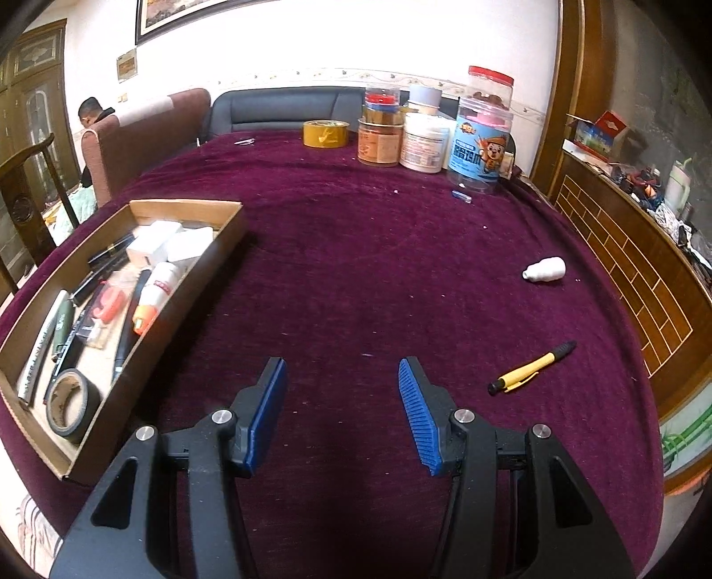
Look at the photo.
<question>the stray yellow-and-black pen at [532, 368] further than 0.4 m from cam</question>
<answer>no</answer>
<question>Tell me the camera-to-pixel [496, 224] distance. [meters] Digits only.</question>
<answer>0.338</answer>
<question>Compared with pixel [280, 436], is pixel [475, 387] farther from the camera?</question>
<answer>yes</answer>
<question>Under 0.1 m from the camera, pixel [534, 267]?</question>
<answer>no</answer>
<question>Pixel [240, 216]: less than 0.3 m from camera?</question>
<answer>yes</answer>
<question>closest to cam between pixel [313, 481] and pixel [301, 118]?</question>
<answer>pixel [313, 481]</answer>
